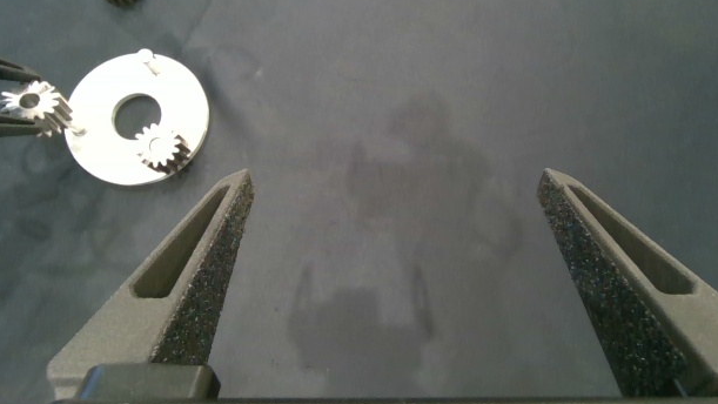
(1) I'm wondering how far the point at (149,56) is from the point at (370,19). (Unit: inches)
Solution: 9.0 in
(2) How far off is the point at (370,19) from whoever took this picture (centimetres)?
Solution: 41.0 cm
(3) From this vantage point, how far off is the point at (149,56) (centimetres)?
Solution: 37.7 cm
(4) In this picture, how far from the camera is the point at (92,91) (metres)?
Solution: 0.376 m
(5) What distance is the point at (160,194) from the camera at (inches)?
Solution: 14.5 in
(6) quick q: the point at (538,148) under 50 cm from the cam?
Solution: Yes
